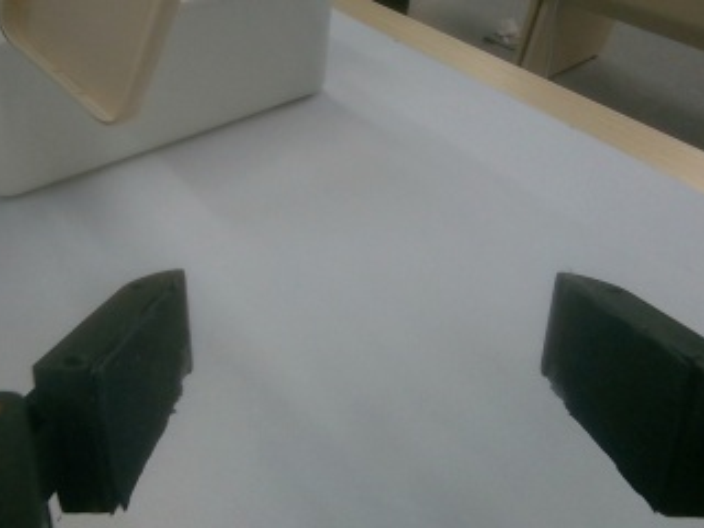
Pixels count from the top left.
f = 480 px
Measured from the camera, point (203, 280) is 259 mm away.
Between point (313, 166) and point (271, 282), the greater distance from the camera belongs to point (313, 166).
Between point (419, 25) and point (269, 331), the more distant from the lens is point (419, 25).
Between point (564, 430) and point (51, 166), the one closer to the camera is point (564, 430).
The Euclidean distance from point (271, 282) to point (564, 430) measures 158 mm.
